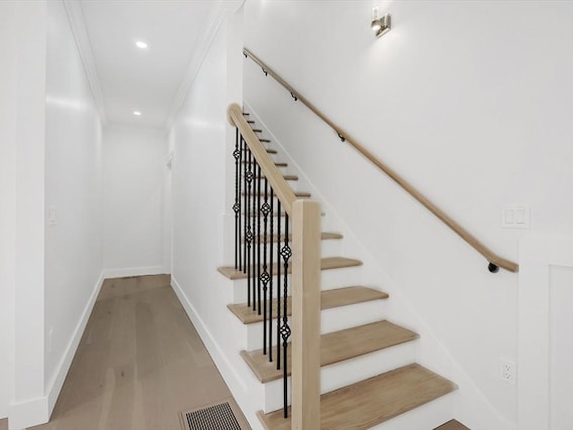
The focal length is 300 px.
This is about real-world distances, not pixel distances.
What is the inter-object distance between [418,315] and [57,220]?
98.5 inches

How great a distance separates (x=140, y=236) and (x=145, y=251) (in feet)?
0.98

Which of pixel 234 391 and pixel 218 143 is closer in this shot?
pixel 234 391

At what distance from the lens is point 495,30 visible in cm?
156

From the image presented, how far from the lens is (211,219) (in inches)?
96.4

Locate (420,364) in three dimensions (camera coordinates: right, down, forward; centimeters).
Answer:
(84, 94, 191)

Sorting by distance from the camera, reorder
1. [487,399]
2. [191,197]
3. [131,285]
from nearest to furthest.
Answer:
[487,399] < [191,197] < [131,285]

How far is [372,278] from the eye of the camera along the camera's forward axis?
2.30m

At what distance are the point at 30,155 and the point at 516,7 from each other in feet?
8.60

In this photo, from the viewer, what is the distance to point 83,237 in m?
3.11

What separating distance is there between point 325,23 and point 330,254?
211 cm

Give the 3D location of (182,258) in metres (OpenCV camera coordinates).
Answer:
(-1.34, 0.56, 3.77)

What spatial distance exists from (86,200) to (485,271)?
3.74 m

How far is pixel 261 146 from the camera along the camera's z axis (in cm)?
170

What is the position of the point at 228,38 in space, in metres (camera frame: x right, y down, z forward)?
(-0.43, -1.29, 2.16)

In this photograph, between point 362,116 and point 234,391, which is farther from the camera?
point 362,116

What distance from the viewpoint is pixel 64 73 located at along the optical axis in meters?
2.17

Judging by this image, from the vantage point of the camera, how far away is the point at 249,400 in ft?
5.36

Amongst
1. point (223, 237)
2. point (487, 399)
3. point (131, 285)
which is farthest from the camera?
point (131, 285)

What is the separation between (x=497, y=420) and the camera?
5.08ft

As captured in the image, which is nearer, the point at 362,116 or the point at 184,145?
the point at 362,116

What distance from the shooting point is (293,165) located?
327cm

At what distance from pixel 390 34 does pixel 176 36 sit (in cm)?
186
